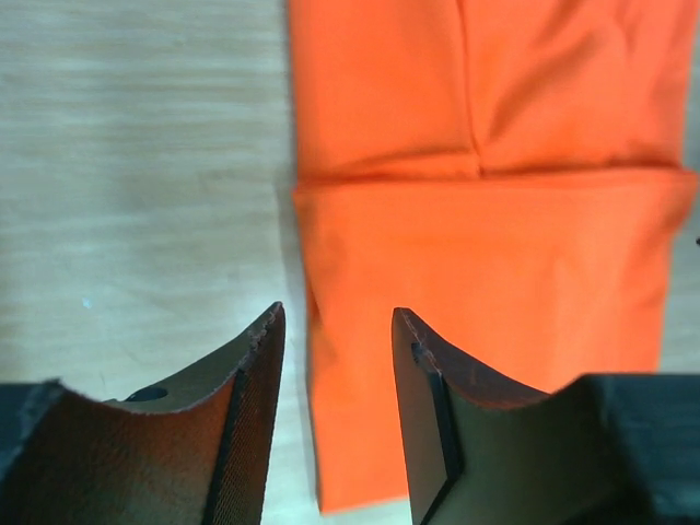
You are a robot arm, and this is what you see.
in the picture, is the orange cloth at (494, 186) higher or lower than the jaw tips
In the picture, the orange cloth at (494, 186) appears higher than the jaw tips.
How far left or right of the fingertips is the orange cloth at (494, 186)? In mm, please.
Taken left-right from the claw, the orange cloth at (494, 186) is located 80 millimetres right.
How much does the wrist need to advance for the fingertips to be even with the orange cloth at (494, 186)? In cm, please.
Depth-wise, along the approach, the orange cloth at (494, 186) lies in front of the fingers by 9.5 centimetres.
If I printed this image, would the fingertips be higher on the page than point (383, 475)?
Yes.
